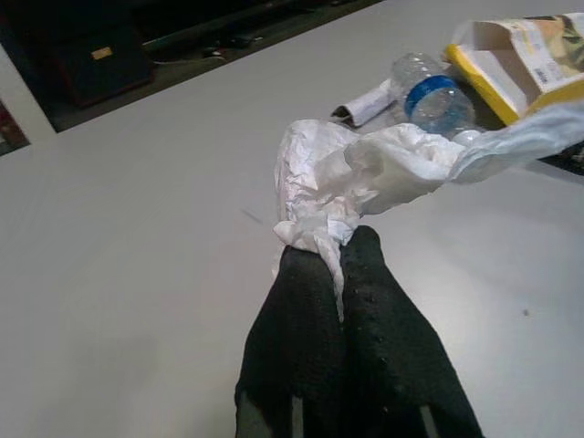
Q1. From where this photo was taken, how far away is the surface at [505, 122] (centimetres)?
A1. about 31.2 centimetres

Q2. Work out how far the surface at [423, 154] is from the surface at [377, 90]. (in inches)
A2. about 13.1 inches

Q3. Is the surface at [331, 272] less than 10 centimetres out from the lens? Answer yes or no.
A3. yes

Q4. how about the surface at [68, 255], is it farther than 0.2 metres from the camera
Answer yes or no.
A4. yes

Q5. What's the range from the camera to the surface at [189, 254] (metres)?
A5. about 0.274 metres

